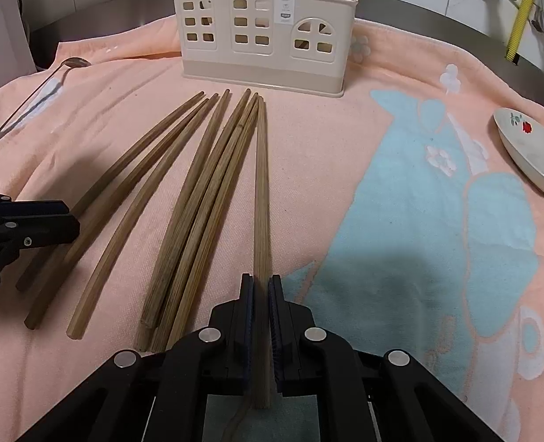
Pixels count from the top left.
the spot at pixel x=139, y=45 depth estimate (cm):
31.9
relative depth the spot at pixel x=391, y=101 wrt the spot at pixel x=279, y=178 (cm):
8.9
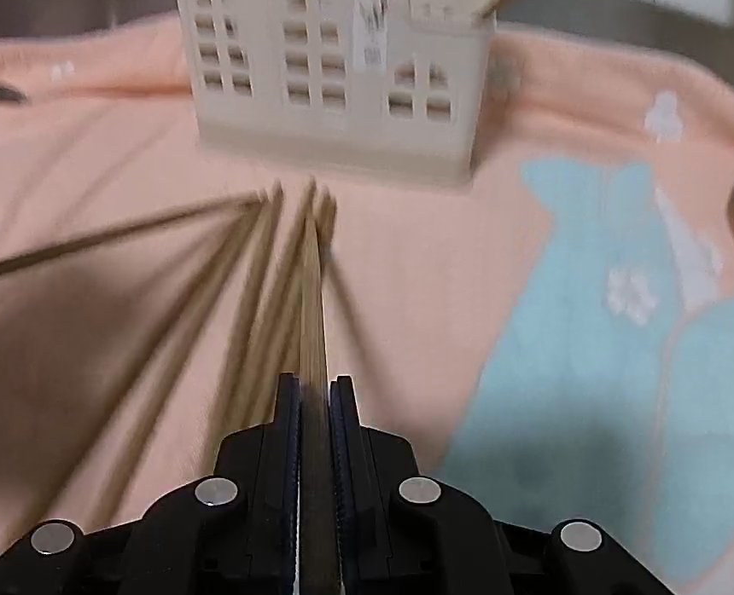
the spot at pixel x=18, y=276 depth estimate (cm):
24.9
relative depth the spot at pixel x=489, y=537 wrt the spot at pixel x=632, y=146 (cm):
-29.9
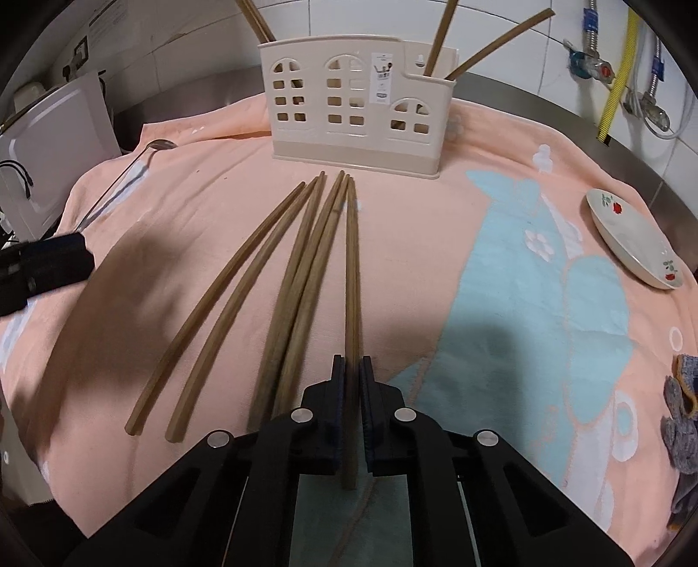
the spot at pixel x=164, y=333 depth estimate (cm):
13.8
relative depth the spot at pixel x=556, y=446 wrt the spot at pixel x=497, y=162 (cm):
-19.2
